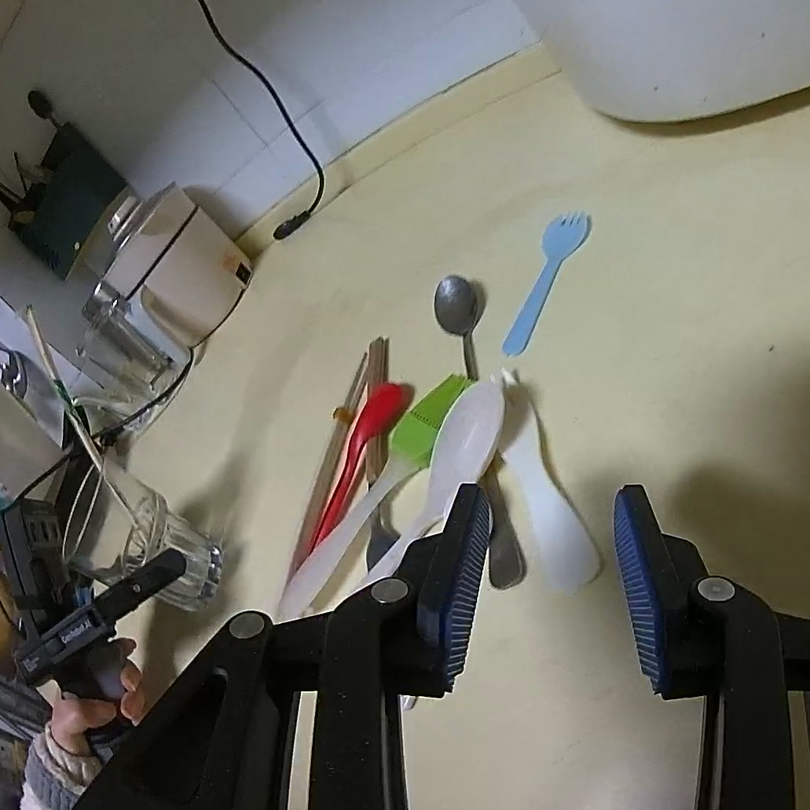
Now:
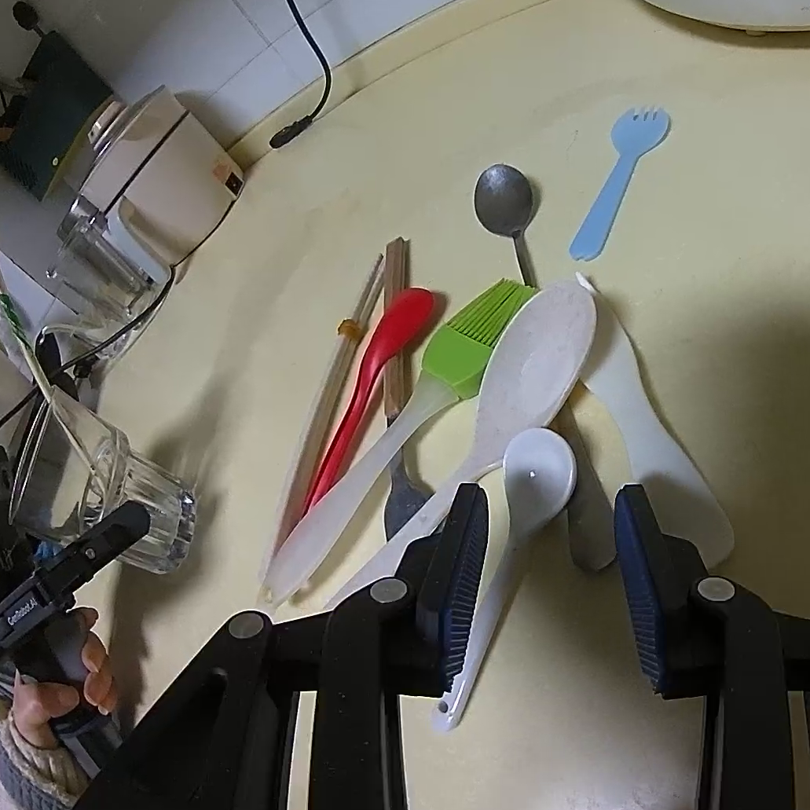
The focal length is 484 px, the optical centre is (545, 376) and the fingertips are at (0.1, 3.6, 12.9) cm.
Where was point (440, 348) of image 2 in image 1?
[404, 430]
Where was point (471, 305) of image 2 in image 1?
[429, 395]
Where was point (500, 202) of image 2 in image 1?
[452, 308]
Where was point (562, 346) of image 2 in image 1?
[486, 427]
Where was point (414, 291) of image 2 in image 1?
[389, 384]
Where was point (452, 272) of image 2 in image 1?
[419, 366]
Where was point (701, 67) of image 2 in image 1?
[624, 164]
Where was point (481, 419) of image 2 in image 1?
[432, 483]
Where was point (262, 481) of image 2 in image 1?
[275, 537]
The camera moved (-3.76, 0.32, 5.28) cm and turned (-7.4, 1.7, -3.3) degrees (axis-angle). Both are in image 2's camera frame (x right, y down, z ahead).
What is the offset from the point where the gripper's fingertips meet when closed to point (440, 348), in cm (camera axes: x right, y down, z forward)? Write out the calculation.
In image 1: (404, 430)
Lens distortion: small
Without the rotation = (404, 430) rotated by (7.4, -1.7, 3.3) degrees = (388, 359)
Disparity in x = 388 − 440 = -52 px
Pixels from centre = 388 − 545 = -157 px
Depth = (focal length × move right − pixels from centre × move ahead) ÷ disparity = (484 × (-3.76) − (-157) × 5.28) ÷ (-52) = (-1819.84 − (-828.96)) ÷ (-52) = -990.88 ÷ (-52) = 19.1 cm
Right of the camera = (x − centre x) × depth ÷ focal length = (440 − 545) × 19.1 ÷ 484 = -4.1 cm
Down from the camera = (y − centre y) × depth ÷ focal length = (348 − 376) × 19.1 ÷ 484 = -1.1 cm
Offset = (right, down, depth) − fingertips = (-4.1, -1.1, 19.1) − (0.1, 3.6, 12.9) = (-4.2, -4.7, 6.2) cm
Is that point where the fingertips would close? no
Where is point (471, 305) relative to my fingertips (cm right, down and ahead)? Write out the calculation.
In image 1: (429, 395)
Lens distortion: small
Without the rotation = (429, 395) rotated by (7.4, -1.7, 3.3) degrees = (414, 325)
Disparity in x = 414 − 471 = -57 px
Pixels from centre = 414 − 545 = -131 px
Depth = (focal length × move right − pixels from centre × move ahead) ÷ disparity = (484 × (-3.76) − (-131) × 5.28) ÷ (-57) = (-1819.84 − (-691.68)) ÷ (-57) = -1128.16 ÷ (-57) = 19.8 cm
Right of the camera = (x − centre x) × depth ÷ focal length = (471 − 545) × 19.8 ÷ 484 = -3.0 cm
Down from the camera = (y − centre y) × depth ÷ focal length = (305 − 376) × 19.8 ÷ 484 = -2.9 cm
Offset = (right, down, depth) − fingertips = (-3.0, -2.9, 19.8) − (0.1, 3.6, 12.9) = (-3.1, -6.5, 6.9) cm
Is that point where the fingertips would close? no
